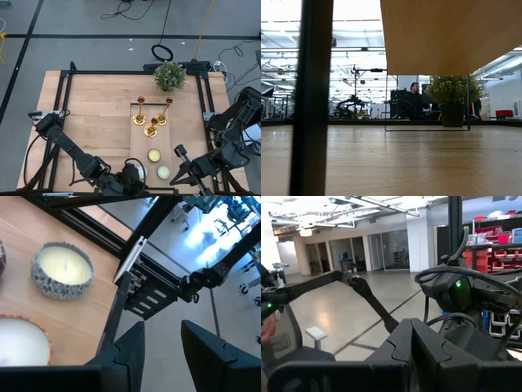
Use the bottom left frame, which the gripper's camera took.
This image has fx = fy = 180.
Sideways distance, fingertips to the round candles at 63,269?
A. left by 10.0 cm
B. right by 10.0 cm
A
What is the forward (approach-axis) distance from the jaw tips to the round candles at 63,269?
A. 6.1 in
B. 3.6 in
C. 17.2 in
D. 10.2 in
B
